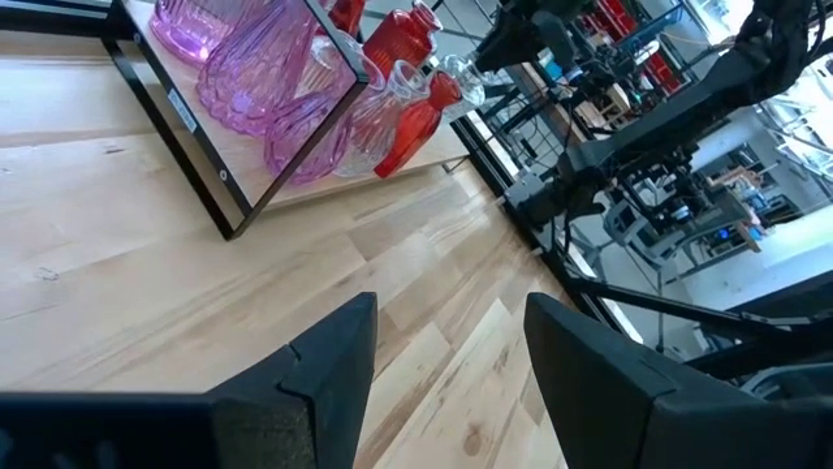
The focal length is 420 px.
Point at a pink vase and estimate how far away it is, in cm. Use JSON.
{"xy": [290, 130], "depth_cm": 30.1}
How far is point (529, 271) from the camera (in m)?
0.67
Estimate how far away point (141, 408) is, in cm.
3.4
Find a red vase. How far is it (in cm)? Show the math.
Position in the image: (421, 117)
Endpoints: (378, 173), (453, 78)
Span in pixels = sqrt((453 - 378)**2 + (173 - 78)**2) = 121 px
Real span ~ 11.8 cm
Distance = focal length * real span / span in pixels = 420 * 11.8 / 121 = 41.0 cm
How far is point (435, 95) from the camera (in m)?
0.39
